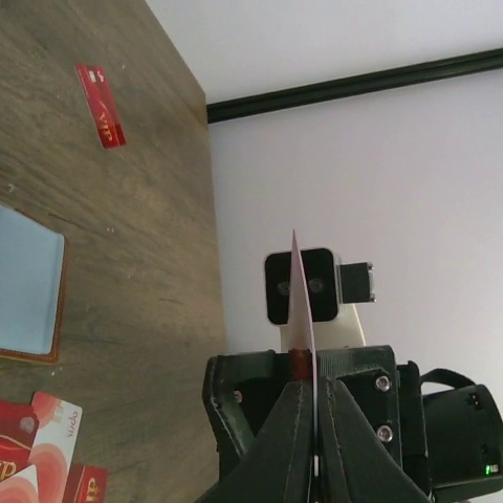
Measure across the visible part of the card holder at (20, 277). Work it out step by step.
Physical size ≈ 10.2 cm
Edge pixels: (18, 213), (18, 359)
Size in the image = 359 − 213 = 146 px
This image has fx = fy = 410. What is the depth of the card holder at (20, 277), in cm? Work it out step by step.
Depth = focal length × physical size ÷ size in the image = 410 × 10.2 ÷ 146 = 28.6 cm
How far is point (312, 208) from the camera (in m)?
0.824
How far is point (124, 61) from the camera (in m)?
0.510
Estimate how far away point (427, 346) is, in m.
0.739
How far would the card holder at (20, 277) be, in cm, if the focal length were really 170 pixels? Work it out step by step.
Depth = focal length × physical size ÷ size in the image = 170 × 10.2 ÷ 146 = 11.9 cm
